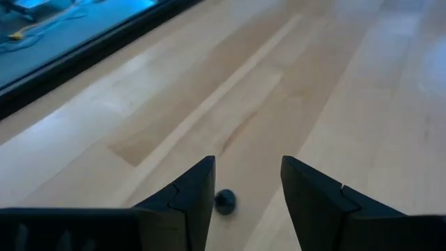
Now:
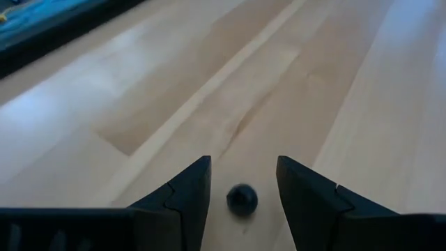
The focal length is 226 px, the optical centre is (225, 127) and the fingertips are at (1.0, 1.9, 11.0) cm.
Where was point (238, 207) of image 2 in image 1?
[221, 208]
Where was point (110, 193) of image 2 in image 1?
[118, 199]
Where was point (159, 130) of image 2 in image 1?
[160, 145]
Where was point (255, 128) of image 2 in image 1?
[241, 143]
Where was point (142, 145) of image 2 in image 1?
[146, 157]
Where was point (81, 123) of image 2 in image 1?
[95, 140]
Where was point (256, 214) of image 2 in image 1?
[238, 213]
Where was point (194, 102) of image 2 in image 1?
[191, 120]
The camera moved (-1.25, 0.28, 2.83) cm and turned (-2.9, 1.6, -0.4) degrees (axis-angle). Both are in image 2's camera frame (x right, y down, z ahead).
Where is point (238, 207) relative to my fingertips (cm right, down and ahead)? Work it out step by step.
In image 1: (221, 208)
Lens distortion: small
With the camera's turn undone = (221, 208) rotated by (2.9, -1.6, 0.4) degrees = (214, 195)
Shift in x = 214 - 238 = -24 px
Pixels from centre = 214 - 225 = -11 px
Depth = (focal length * move right - pixels from centre * move ahead) / shift = (226 * (-1.25) - (-11) * 2.83) / (-24) = (-282.5 - (-31.13)) / (-24) = -251.37 / (-24) = 10.5 cm
Right of the camera = (x - centre x) * depth / focal length = (238 - 225) * 10.5 / 226 = 0.6 cm
Down from the camera = (y - centre y) * depth / focal length = (207 - 127) * 10.5 / 226 = 3.7 cm
From the fingertips = (right, down, depth) - fingertips = (0.6, 3.7, 10.5) - (1.0, 1.9, 11.0) = (-0.4, 1.8, -0.5) cm
Between the fingers? maybe
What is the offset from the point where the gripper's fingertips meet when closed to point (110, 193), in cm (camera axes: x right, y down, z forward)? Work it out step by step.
In image 1: (118, 199)
Lens distortion: small
With the camera's turn undone = (118, 199) rotated by (2.9, -1.6, 0.4) degrees = (111, 187)
Shift in y = 187 - 193 = -6 px, too small to triangulate
Depth: about 12.3 cm
Right of the camera = (x - centre x) * depth / focal length = (110 - 225) * 12.3 / 226 = -6.3 cm
Down from the camera = (y - centre y) * depth / focal length = (193 - 127) * 12.3 / 226 = 3.6 cm
From the fingertips = (right, down, depth) - fingertips = (-6.3, 3.6, 12.3) - (1.0, 1.9, 11.0) = (-7.3, 1.7, 1.3) cm
Between the fingers? no
